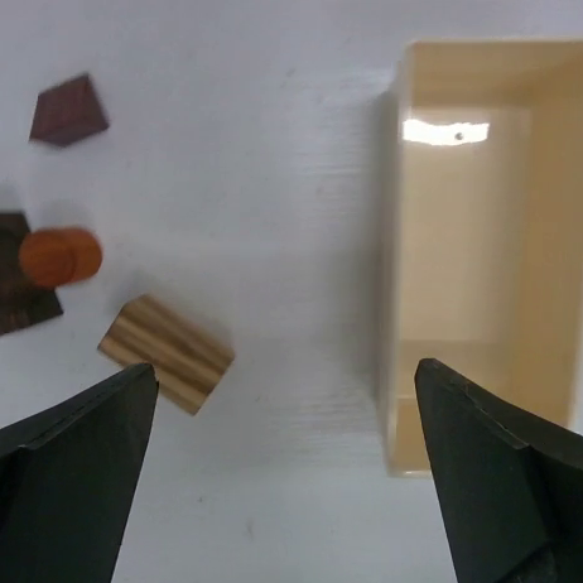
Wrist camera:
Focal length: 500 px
Compared with the fingertips, the dark brown arch sits off to the side by one hundred forty-eight millimetres to the left.
The forward distance from the fingertips along the tool axis to the tan striped block at (167, 353) is fifty-eight millimetres.
To bring the tool in line with the tan striped block at (167, 353), nudge it left.
The horizontal offset in the image from the tool tip to the small reddish-brown block at (66, 110) is one hundred five millimetres to the left.
The distance from the fingertips to the orange cylinder is one hundred forty-eight millimetres.
The TCP must translate sideways to align with the pale cream open-topped box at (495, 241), by one hundred three millimetres to the right.
